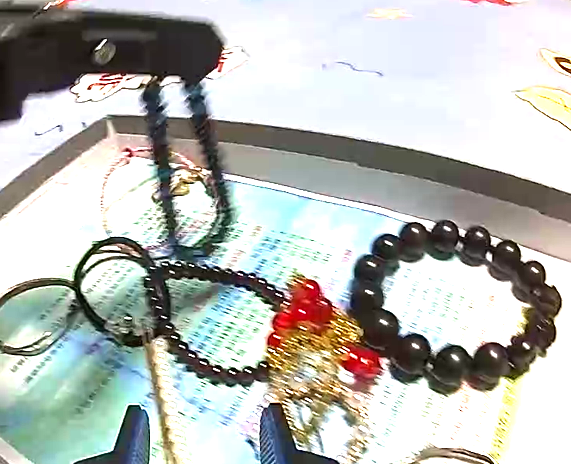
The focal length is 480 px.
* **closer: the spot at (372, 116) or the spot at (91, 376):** the spot at (91, 376)
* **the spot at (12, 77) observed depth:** 0.074 m
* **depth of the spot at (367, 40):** 0.427 m
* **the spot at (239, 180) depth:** 0.256 m
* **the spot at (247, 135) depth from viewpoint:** 0.246 m
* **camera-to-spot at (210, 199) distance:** 0.249 m
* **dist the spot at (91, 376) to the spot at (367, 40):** 0.387 m
